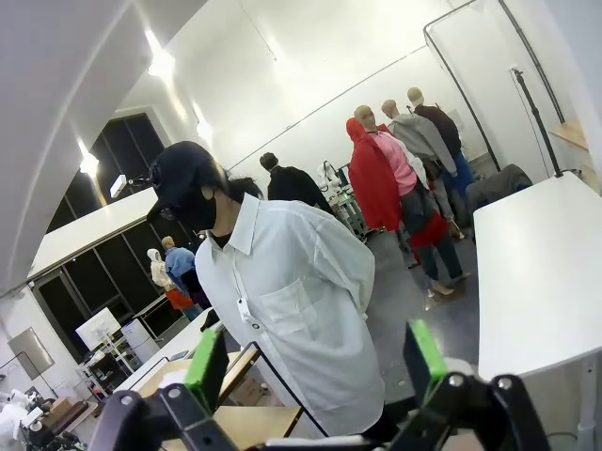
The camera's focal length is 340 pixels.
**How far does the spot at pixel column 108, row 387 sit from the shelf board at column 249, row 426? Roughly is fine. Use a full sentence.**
The shelf board at column 249, row 426 and the spot at pixel column 108, row 387 sit about 203 in from each other.

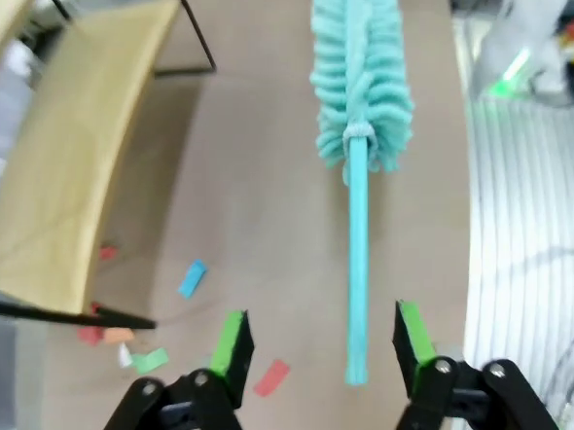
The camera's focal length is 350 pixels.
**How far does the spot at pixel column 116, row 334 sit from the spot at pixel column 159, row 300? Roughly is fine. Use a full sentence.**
The spot at pixel column 159, row 300 and the spot at pixel column 116, row 334 sit about 3 in from each other.

